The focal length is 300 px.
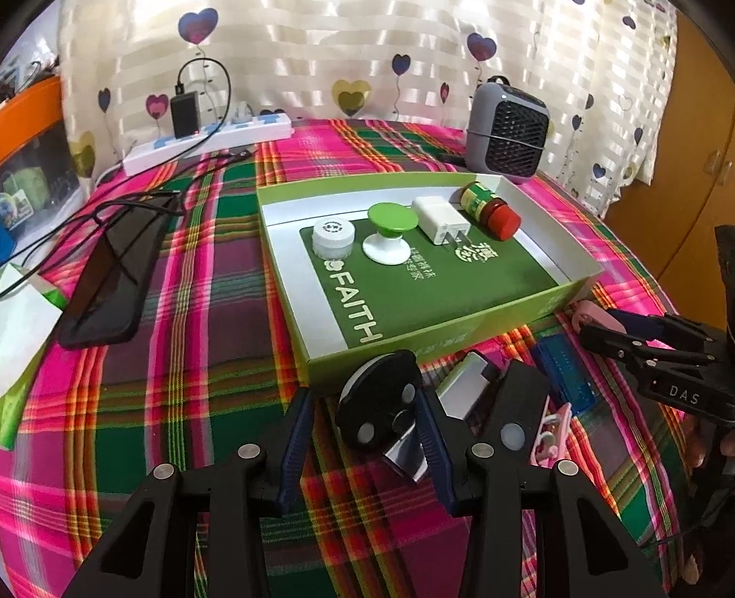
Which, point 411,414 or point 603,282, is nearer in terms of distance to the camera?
point 411,414

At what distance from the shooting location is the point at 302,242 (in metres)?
0.20

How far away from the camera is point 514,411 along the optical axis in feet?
0.38

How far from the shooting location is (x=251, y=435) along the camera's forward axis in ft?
0.37

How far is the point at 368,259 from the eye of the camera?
7.75 inches

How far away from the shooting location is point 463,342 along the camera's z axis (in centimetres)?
14.9

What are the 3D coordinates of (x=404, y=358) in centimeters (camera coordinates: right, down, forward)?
(1.5, 2.4, 11.5)

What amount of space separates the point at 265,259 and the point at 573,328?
0.23 meters

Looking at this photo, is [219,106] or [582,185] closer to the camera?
[219,106]

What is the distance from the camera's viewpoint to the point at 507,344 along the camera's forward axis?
165 millimetres

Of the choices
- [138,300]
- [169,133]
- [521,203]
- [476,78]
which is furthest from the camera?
[476,78]

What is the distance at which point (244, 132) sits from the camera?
332 mm

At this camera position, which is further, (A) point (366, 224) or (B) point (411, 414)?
(A) point (366, 224)

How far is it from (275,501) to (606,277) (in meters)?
0.34

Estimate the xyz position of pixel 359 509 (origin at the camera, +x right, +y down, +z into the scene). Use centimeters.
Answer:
(-0.3, 8.6, 9.9)

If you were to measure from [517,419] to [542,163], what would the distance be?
78.7 centimetres

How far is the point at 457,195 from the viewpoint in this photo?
263 mm

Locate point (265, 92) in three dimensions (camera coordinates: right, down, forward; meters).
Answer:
(-0.165, -0.345, 0.381)

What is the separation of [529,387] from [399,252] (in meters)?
0.12

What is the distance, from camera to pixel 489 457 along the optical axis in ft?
0.23

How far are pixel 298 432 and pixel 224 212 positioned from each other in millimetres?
205

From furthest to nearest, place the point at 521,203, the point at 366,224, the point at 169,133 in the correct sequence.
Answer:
the point at 169,133, the point at 521,203, the point at 366,224

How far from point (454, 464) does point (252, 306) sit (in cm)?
13.5
